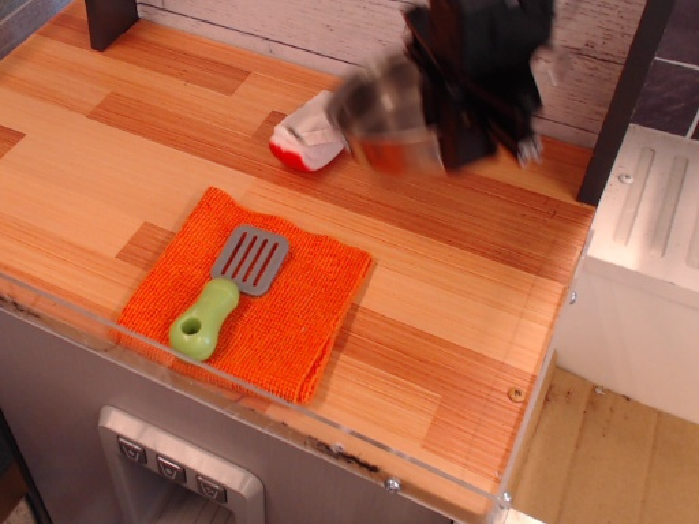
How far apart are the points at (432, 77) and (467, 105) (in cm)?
2.9
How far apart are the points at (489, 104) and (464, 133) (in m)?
0.02
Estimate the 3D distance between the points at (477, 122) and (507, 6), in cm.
5.3
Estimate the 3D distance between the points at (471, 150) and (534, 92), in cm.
5.0
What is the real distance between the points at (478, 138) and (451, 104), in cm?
2.1
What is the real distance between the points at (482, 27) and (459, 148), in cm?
6.2
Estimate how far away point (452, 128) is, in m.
0.39
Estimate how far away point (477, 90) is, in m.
0.37
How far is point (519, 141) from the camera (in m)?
0.35
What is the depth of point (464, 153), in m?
0.39
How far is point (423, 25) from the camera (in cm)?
39.3
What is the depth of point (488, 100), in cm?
36.8
